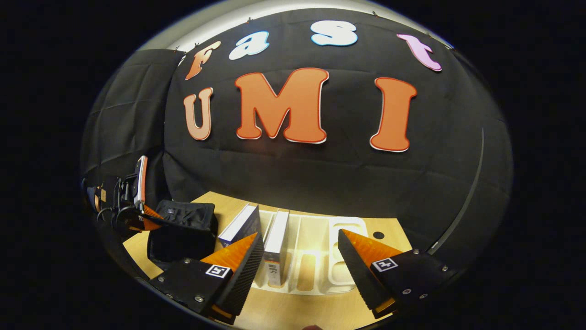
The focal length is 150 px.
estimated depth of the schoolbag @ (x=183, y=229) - 36 centimeters
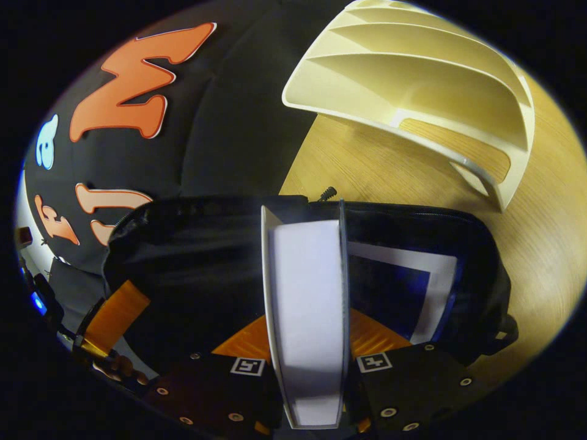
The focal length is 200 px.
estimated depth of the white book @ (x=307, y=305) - 9 centimeters
